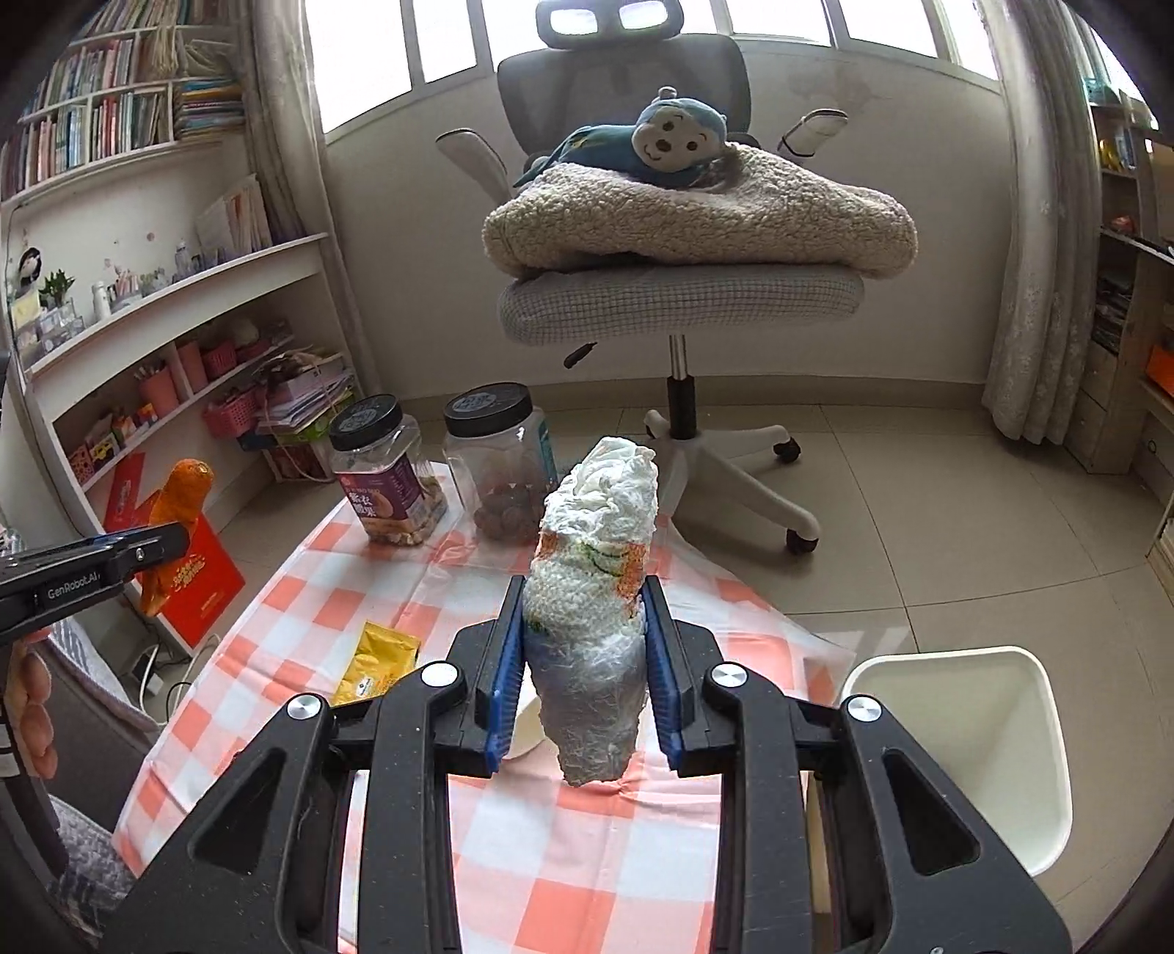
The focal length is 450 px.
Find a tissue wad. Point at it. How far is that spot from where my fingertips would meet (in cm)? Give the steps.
Where the fingertips would meet: at (591, 604), depth ≈ 12.9 cm
Tissue wad: at (580, 597), depth ≈ 9.6 cm
Ahead = object depth − fingertip depth = 9.6 − 12.9 = -3.3 cm
Right of the fingertips ≈ -0.3 cm
Down from the fingertips ≈ -1.1 cm
Distance = √(ahead² + right² + down²) = √((-3.3)² + (-0.3)² + (-1.1)²) = 3.5 cm
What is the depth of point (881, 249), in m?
0.421
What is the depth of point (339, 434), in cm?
45.0
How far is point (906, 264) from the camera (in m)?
0.441
